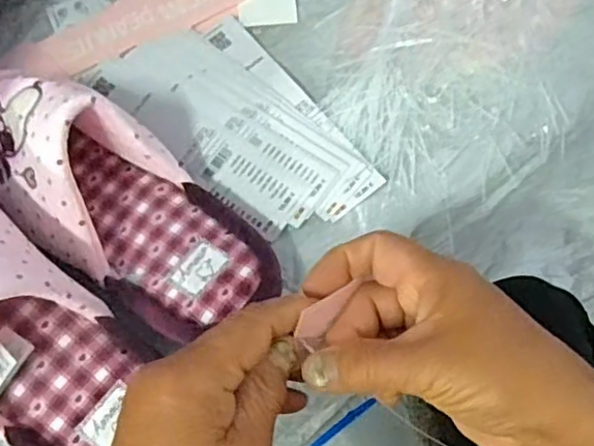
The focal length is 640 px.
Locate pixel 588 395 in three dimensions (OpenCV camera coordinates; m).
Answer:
(0.120, 0.071, 0.250)

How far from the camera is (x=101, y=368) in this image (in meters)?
0.356

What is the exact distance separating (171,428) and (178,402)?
0.010 m

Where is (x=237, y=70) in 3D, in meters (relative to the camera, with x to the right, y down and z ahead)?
(-0.041, -0.107, 0.468)

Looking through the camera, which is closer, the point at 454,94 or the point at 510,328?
the point at 510,328

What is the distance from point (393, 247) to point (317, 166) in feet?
0.426

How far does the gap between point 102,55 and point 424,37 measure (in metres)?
0.234

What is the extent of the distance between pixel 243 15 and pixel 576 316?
345 millimetres

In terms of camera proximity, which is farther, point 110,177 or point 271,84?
point 271,84

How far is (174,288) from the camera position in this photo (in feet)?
1.230

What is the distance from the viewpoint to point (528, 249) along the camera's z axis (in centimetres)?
64.1

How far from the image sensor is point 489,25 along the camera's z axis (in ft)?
1.433

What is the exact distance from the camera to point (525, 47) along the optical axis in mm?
428

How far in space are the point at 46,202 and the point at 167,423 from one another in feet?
0.589

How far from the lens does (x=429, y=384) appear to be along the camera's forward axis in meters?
0.263

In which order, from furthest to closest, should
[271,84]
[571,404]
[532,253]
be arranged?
[532,253], [271,84], [571,404]

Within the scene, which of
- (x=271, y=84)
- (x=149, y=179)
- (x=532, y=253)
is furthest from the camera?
(x=532, y=253)

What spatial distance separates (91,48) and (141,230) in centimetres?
17.6

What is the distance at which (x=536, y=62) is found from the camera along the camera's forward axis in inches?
16.67

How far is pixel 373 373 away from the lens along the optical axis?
0.897ft

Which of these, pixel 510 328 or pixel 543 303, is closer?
pixel 510 328

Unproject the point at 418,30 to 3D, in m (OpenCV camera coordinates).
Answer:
(0.085, -0.132, 0.444)

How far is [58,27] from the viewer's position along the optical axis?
20.23 inches
